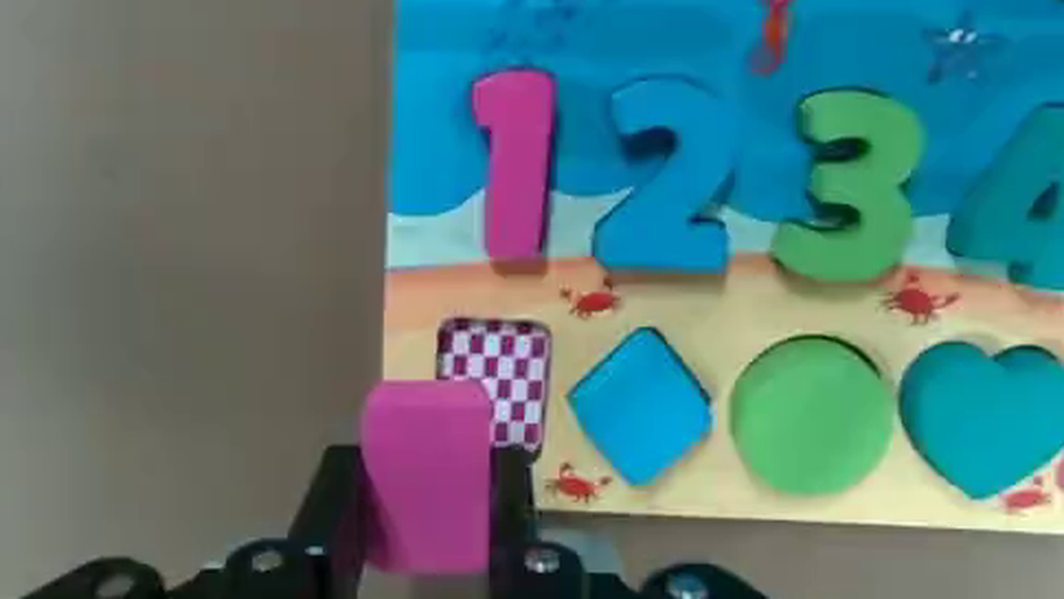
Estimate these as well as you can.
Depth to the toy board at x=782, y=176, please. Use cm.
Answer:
About 17.1 centimetres.
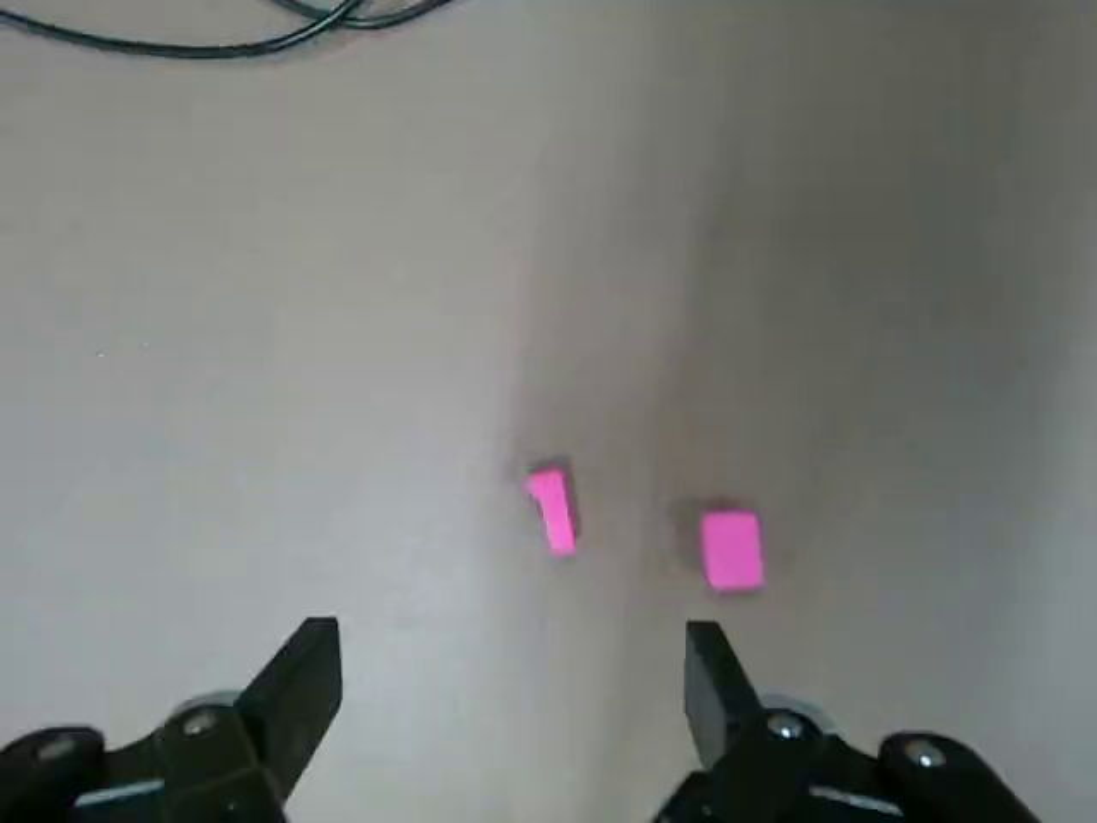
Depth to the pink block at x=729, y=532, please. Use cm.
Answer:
About 29.0 centimetres.
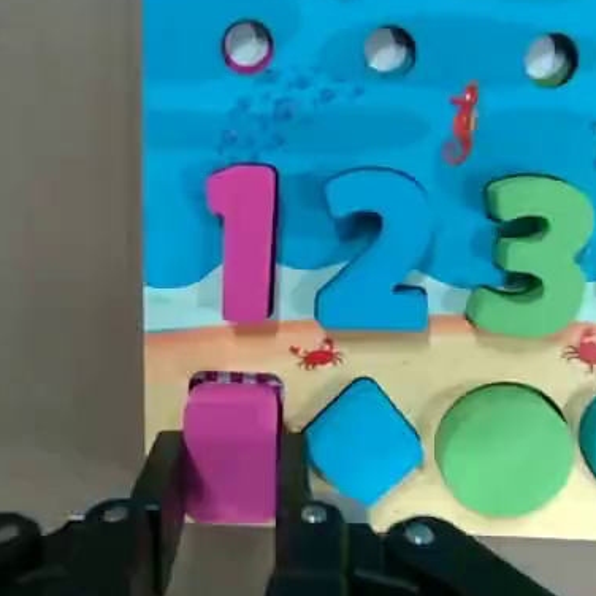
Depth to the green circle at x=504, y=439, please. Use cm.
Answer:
About 15.2 centimetres.
